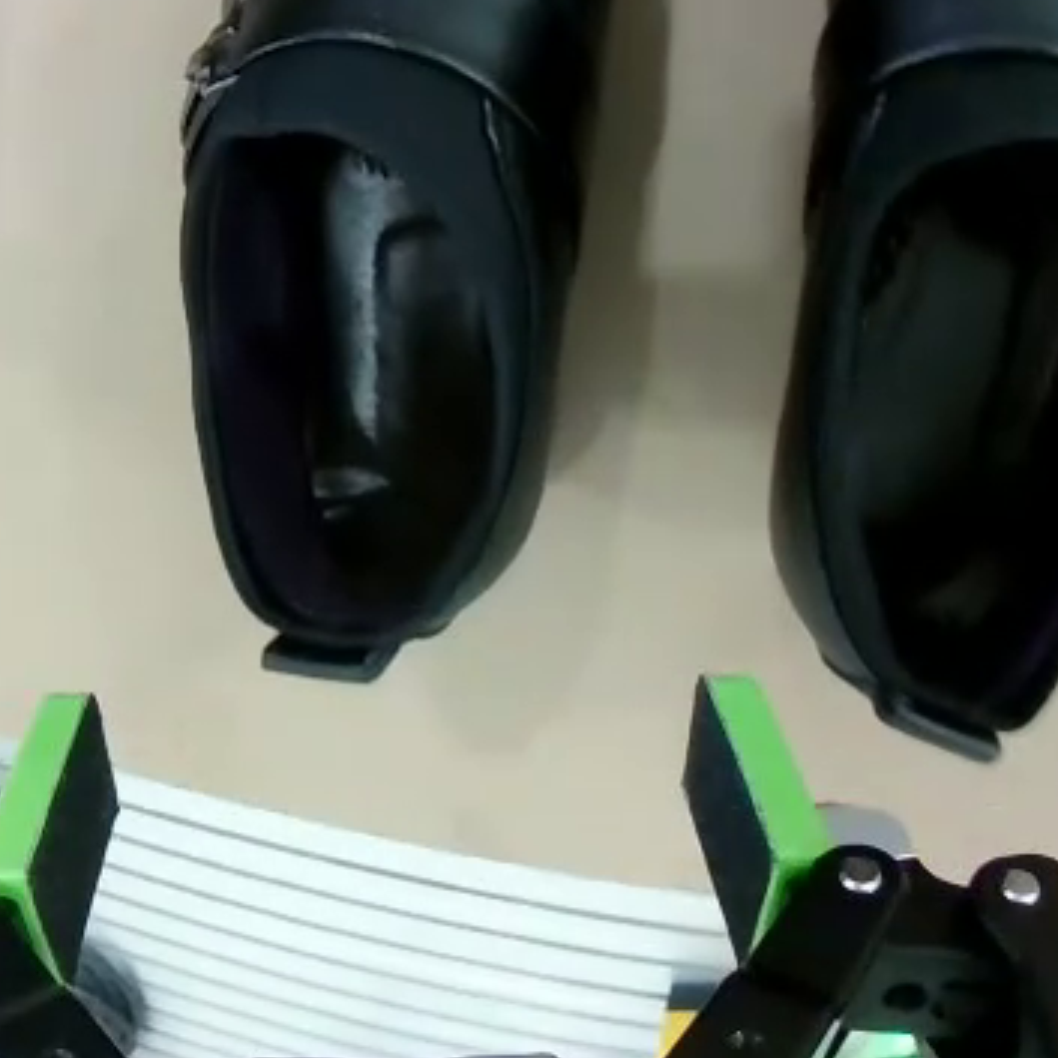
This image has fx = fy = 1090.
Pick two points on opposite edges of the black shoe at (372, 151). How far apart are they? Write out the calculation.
True size ≈ 6.9 cm
Edges: (187, 124), (576, 182)
Size in the image = sqrt((576 - 187)^2 + (182 - 124)^2) = 393 px
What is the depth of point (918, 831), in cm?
28.9
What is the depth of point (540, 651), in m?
0.31
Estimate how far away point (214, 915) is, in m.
0.62
